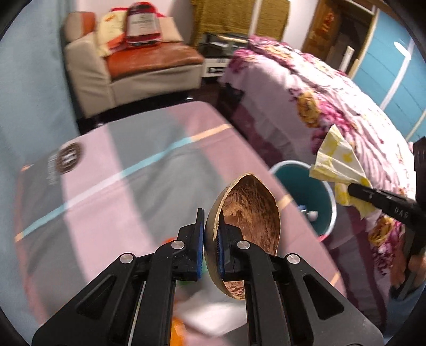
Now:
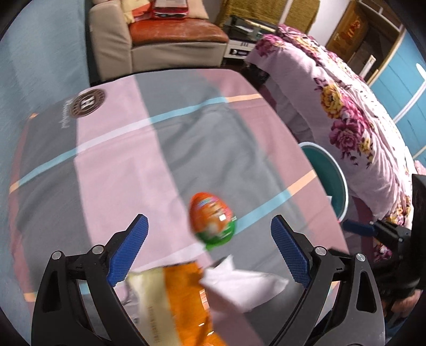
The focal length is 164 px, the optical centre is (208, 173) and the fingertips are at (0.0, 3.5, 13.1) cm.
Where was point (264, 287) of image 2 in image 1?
[235, 315]
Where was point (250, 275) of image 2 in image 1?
[221, 306]
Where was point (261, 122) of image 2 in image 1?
[227, 156]
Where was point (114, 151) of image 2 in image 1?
[95, 207]
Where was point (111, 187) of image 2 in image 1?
[97, 239]
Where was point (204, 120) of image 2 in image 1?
[170, 166]
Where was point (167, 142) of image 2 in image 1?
[138, 194]
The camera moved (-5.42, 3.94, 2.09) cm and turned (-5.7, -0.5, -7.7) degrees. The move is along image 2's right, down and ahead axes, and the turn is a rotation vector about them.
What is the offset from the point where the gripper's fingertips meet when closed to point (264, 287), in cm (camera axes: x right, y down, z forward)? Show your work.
In image 1: (235, 315)
Lens distortion: too large to triangulate
Depth by eye ≈ 15.3 cm
Right of the camera ≈ 6.8 cm
Down from the camera ≈ 13.6 cm
Offset = (right, down, depth) - fingertips = (6.8, 13.6, 15.3) - (0.0, 3.5, 13.1) = (6.8, 10.1, 2.2) cm
Between the fingers? no
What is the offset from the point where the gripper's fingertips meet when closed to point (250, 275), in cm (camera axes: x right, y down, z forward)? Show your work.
In image 1: (221, 306)
Lens distortion: too large to triangulate
Depth by eye ≈ 15.1 cm
Right of the camera ≈ 4.7 cm
Down from the camera ≈ 11.3 cm
Offset = (right, down, depth) - fingertips = (4.7, 11.3, 15.1) - (0.0, 3.5, 13.1) = (4.7, 7.8, 2.0) cm
Between the fingers? no
